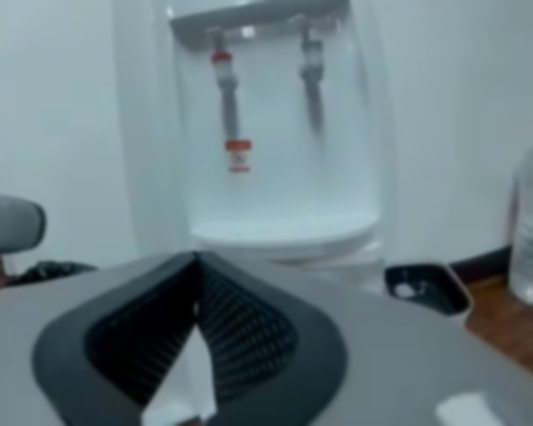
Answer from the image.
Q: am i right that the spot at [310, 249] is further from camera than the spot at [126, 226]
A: no
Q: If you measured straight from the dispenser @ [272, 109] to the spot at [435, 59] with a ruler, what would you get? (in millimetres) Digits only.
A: 597
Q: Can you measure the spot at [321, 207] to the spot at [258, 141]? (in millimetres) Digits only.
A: 121
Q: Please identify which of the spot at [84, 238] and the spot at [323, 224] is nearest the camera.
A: spot at [323, 224]
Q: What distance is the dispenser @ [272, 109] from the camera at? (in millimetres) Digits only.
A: 314
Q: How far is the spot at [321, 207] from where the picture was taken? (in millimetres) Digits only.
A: 351
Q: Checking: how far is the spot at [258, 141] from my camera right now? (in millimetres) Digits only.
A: 326
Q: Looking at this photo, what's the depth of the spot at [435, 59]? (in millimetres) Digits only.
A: 581
